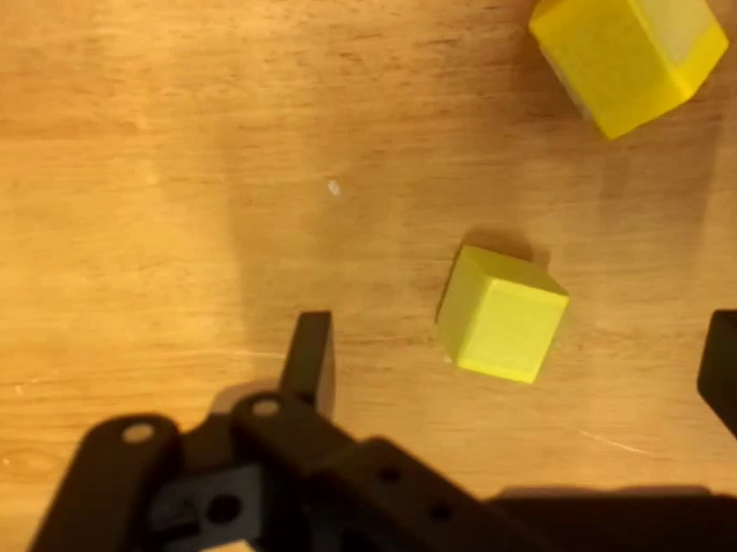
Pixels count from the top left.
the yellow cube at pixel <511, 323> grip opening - 4.1 cm
